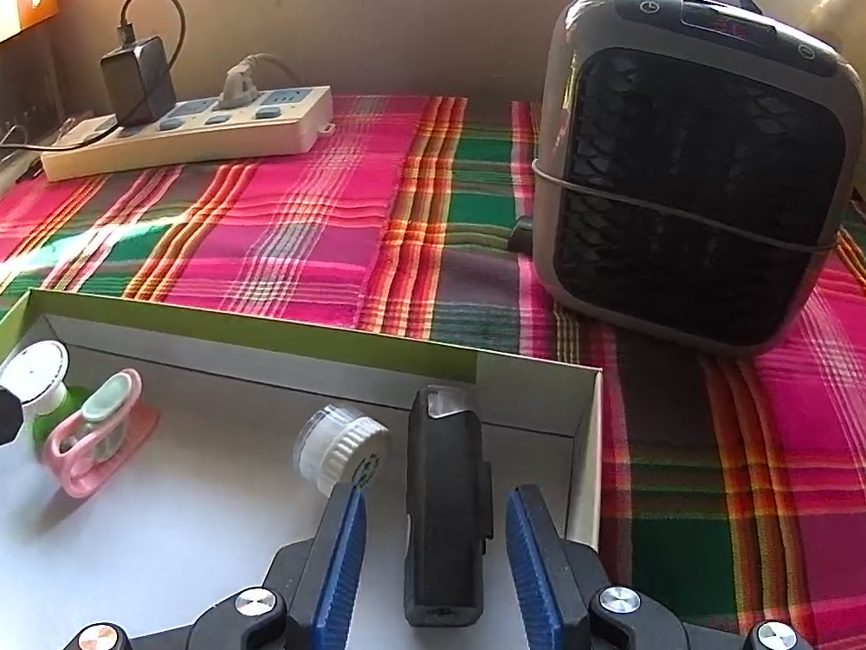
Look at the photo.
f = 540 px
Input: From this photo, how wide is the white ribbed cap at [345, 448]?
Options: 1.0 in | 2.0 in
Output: 1.0 in
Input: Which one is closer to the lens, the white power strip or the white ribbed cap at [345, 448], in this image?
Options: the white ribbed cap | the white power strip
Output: the white ribbed cap
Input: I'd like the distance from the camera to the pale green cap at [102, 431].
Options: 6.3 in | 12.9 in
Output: 6.3 in
